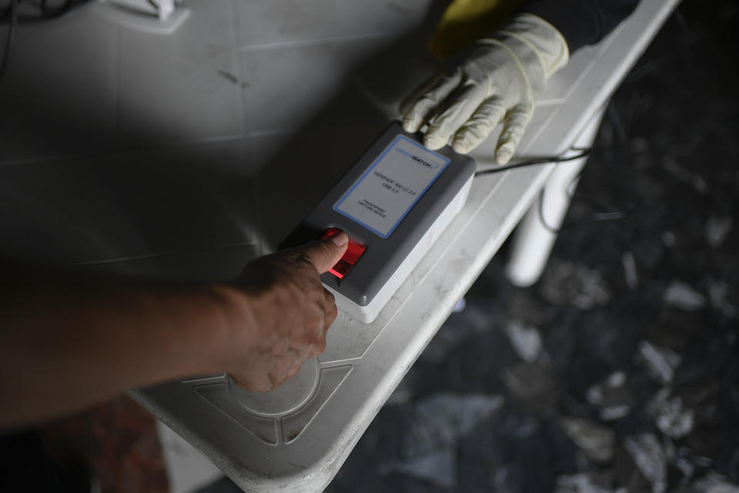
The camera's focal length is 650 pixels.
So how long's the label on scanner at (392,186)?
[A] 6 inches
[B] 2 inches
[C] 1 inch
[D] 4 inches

[D]

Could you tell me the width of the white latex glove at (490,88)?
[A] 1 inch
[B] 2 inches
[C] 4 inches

[C]

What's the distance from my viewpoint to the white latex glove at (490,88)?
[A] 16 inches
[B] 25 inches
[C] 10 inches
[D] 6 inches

[B]

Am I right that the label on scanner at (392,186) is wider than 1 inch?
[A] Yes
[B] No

[A]

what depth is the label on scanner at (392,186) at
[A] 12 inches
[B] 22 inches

[B]

